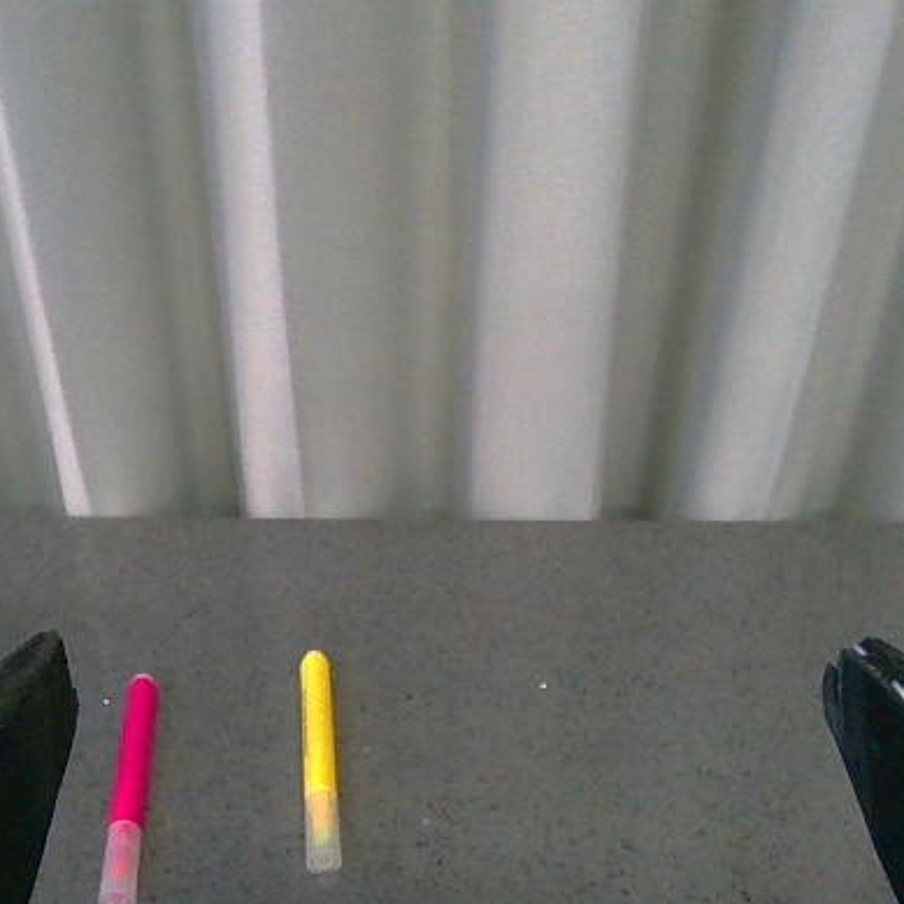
What movement along the gripper's own three axes takes its tips to the yellow marker? No need to be exact.
Left 1in; down 11in; forward 9in.
How far away along the pointing direction is the pink pen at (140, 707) from the gripper fingertips? No need to be exact.
Around 11in.
What's the left-right and up-down distance between where the gripper is pointing and the pink pen? No need to be exact.
Left 5in; down 11in.
